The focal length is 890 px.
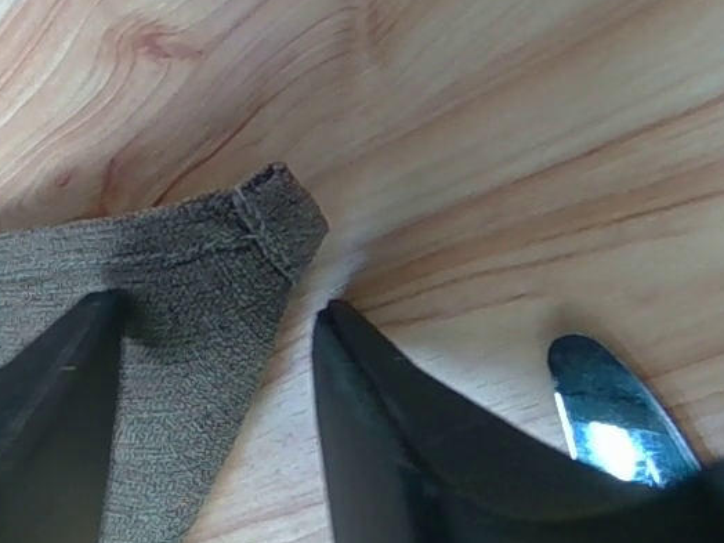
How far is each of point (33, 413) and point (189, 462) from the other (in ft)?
0.299

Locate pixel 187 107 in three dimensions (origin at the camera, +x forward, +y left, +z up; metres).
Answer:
(0.145, 0.029, 0.027)

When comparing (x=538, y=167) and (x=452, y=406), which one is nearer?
(x=452, y=406)

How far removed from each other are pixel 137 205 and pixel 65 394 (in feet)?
0.219

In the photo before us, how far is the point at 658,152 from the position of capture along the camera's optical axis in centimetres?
12.1

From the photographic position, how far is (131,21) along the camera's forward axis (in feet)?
0.463

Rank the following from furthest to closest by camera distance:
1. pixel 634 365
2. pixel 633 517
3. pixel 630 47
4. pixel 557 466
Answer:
1. pixel 634 365
2. pixel 630 47
3. pixel 557 466
4. pixel 633 517

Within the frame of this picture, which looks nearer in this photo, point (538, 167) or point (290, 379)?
point (538, 167)

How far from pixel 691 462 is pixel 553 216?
0.135 ft

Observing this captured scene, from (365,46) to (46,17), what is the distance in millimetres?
60

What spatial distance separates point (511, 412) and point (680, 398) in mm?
25

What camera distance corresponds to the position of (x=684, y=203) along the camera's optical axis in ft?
0.404

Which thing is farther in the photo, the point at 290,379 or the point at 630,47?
the point at 290,379

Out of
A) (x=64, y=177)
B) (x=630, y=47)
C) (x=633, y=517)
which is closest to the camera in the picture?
(x=633, y=517)

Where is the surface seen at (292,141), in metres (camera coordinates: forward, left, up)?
(0.141, 0.011, 0.021)

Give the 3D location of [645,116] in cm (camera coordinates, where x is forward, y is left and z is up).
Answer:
(12.0, -3.6, 2.0)

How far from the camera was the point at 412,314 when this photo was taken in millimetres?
147

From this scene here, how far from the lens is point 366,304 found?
150 mm

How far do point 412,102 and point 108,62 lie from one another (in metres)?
0.054

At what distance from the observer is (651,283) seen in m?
0.130

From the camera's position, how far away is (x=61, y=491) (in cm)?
9.2

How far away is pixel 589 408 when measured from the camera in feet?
0.459

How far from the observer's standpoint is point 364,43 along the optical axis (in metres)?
0.129
